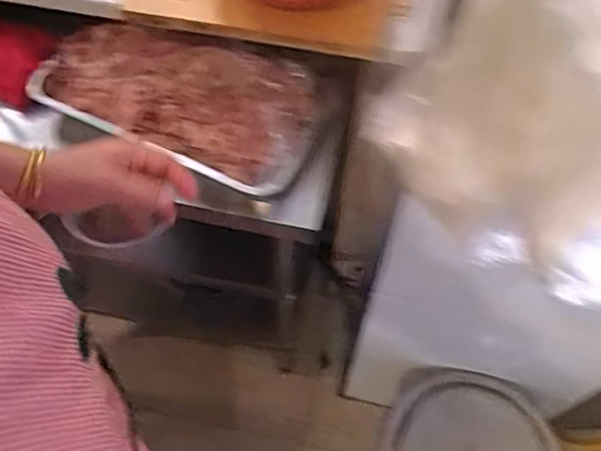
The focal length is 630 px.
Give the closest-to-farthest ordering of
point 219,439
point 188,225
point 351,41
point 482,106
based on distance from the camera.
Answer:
point 482,106
point 351,41
point 188,225
point 219,439

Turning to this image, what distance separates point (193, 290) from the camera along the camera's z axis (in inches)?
45.51

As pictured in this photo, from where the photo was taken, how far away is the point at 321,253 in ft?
4.522

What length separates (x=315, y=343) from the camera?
57.41 inches

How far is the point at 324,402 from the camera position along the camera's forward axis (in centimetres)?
142.2

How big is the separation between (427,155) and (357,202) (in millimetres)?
515

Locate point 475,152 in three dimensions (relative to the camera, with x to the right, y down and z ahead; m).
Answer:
(0.152, -0.063, 0.545)

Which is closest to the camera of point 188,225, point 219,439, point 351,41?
point 351,41

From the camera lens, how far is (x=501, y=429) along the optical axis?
3.530 feet

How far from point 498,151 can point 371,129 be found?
0.126m

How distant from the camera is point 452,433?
108.4 centimetres

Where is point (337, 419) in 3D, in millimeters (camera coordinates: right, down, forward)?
(82, 436, 1409)

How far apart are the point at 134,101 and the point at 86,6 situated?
0.127 m

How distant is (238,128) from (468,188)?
314 mm

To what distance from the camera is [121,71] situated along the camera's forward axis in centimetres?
78.1

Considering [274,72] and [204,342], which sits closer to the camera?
[274,72]

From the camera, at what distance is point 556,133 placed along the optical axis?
46.6cm

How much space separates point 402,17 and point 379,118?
0.240 metres

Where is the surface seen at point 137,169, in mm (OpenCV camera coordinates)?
(-138, -48, 533)

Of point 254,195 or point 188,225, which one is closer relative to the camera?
point 254,195

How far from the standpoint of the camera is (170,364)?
1.428 m

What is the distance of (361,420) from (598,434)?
528 mm

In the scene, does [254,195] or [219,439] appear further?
[219,439]
